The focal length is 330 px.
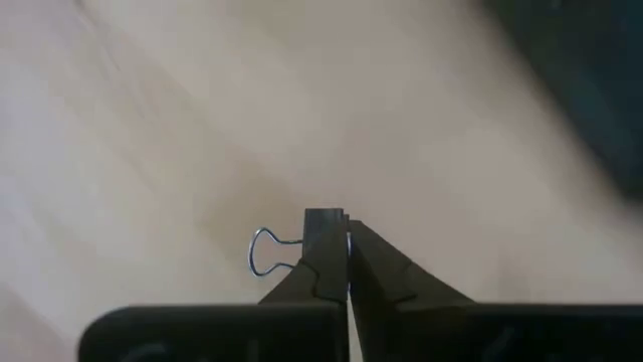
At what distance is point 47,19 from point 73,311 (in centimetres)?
15.5

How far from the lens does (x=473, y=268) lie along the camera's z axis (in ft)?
0.53

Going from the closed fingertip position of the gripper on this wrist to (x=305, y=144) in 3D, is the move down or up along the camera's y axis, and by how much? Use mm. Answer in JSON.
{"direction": "up", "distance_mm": 37}

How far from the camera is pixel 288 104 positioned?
0.530 ft

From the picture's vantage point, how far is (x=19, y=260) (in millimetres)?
175

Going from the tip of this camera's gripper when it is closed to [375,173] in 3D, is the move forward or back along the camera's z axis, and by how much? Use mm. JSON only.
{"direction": "forward", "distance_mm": 52}

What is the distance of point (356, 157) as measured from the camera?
16.1cm

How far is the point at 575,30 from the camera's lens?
0.489ft

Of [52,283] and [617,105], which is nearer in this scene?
[617,105]

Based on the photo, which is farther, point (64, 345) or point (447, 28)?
point (64, 345)

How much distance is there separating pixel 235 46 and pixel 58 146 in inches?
4.26

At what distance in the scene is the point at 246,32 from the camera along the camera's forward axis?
0.16 meters

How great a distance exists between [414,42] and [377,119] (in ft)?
0.13

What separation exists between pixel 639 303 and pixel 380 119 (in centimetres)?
16.1

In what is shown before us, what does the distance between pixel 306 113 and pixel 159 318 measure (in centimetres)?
13.6

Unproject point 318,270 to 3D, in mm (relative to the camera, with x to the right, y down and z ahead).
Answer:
(0, 19, 68)

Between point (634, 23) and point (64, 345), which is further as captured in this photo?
point (64, 345)

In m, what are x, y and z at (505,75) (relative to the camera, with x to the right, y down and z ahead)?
(0.089, -0.050, 0.155)

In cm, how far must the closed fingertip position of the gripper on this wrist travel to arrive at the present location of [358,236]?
2.2

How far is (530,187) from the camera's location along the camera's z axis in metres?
0.16

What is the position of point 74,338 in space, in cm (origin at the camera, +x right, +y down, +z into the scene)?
(-13.5, 8.7, 17.7)

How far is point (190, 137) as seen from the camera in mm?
166

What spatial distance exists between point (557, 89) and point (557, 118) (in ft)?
0.04

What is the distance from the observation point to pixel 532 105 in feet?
0.51

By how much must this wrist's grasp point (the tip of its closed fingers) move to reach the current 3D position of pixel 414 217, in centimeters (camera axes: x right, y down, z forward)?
(3.6, 0.0, 5.2)
